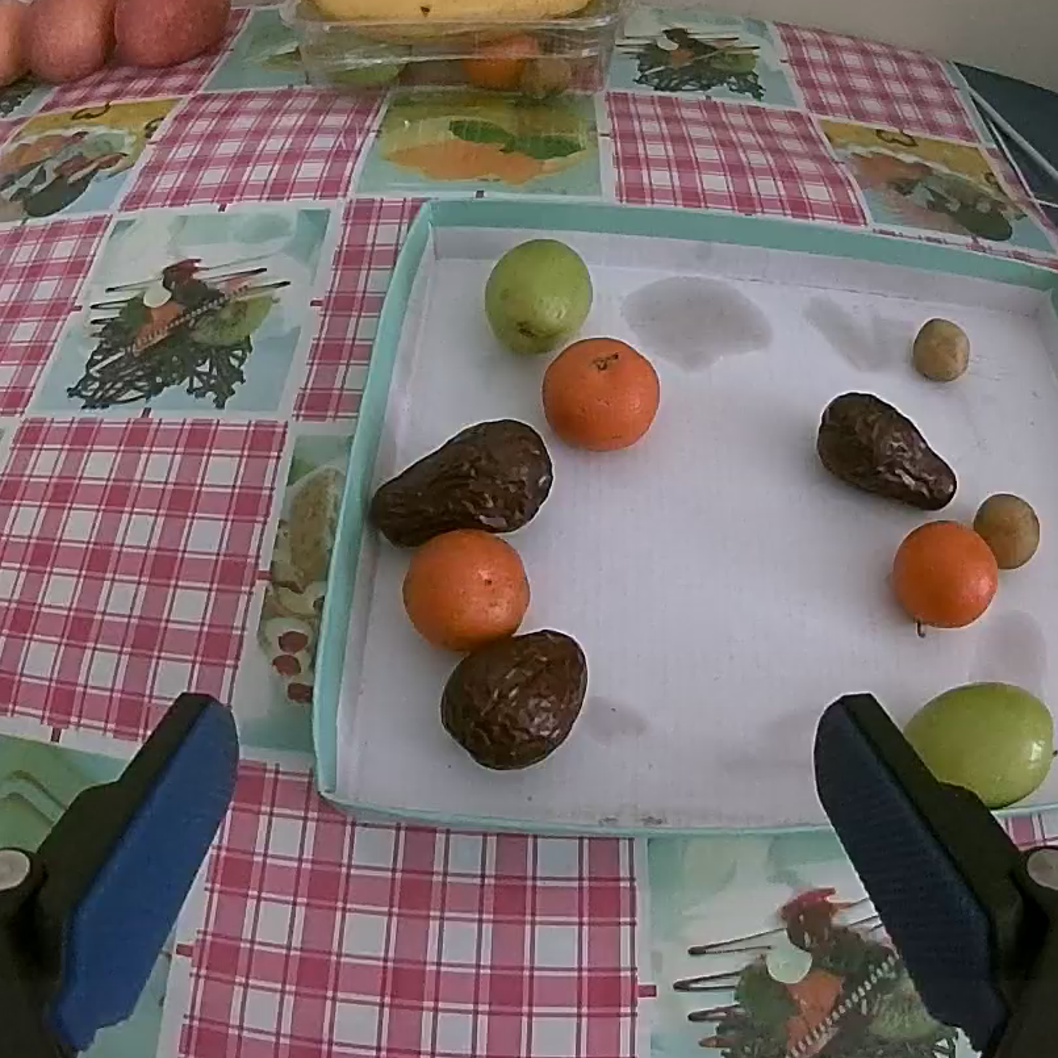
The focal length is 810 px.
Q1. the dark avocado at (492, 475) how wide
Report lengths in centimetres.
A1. 2.8 cm

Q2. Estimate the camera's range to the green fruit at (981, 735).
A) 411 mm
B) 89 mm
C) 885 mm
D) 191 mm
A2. D)

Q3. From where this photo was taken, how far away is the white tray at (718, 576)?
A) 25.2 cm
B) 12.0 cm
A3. A)

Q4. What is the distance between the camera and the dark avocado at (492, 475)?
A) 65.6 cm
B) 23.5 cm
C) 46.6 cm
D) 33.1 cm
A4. B)

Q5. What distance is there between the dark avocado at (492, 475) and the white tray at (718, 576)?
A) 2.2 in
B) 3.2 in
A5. B)

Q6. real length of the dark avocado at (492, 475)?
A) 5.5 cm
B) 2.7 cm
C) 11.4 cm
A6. A)

